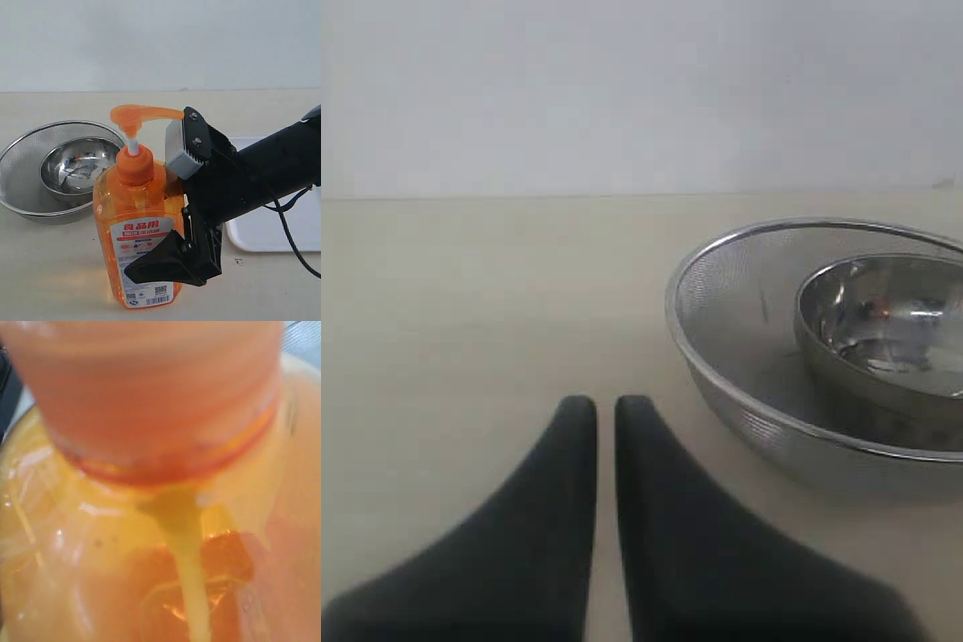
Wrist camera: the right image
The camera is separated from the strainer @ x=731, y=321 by 399 millimetres.
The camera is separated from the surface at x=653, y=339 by 422 millimetres.
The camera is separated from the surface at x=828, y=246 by 421 millimetres.
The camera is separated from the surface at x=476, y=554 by 65 millimetres.
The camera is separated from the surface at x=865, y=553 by 293 millimetres.
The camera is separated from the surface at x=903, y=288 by 387 millimetres.
